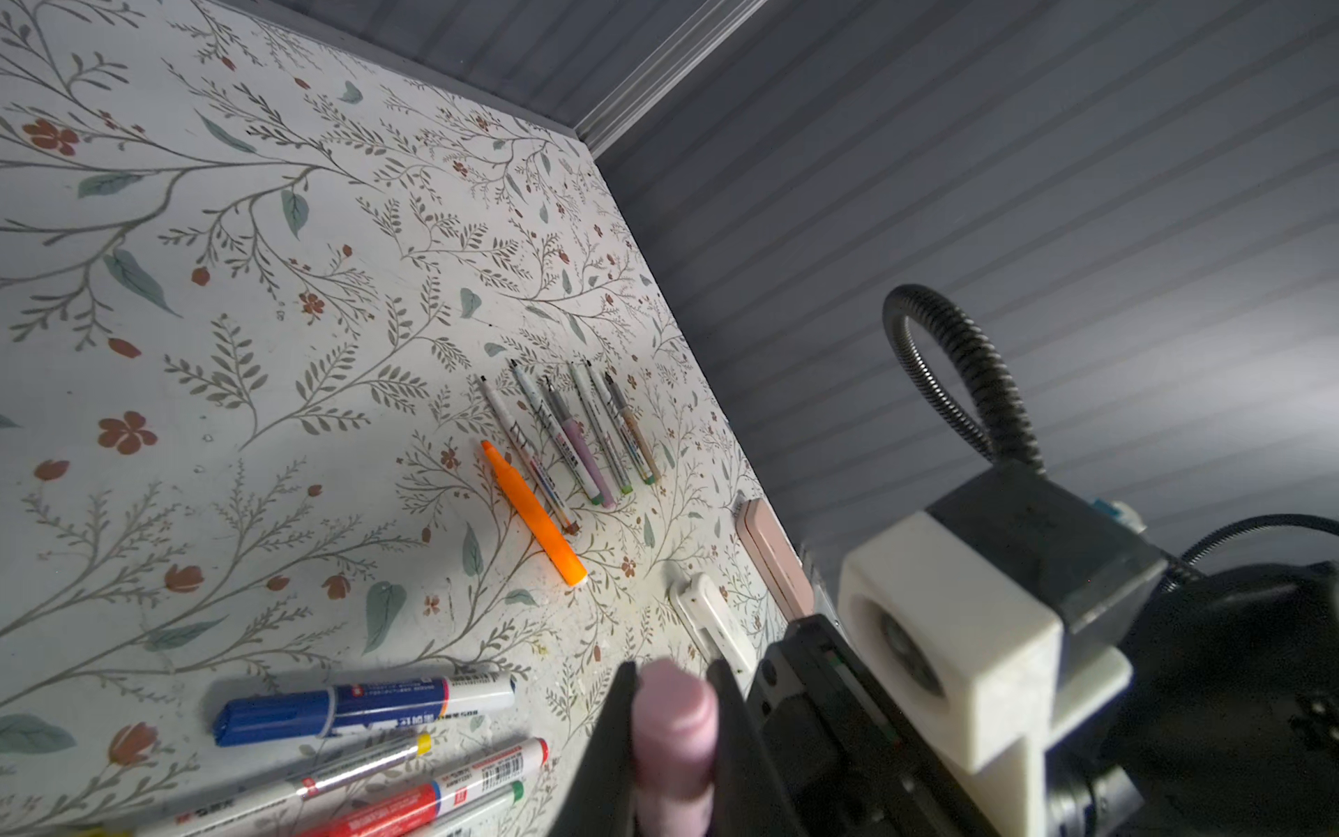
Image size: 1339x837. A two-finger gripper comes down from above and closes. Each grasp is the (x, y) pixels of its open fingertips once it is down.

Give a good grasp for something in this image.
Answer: [[497, 532], [564, 519]]

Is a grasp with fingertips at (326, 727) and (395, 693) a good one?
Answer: No

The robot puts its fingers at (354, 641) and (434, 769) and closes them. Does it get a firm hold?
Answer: No

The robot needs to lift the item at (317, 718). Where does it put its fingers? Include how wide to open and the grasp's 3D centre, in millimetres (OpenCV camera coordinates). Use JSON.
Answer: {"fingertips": [[378, 754], [388, 664]], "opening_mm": 36, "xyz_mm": [-138, 130, 225]}

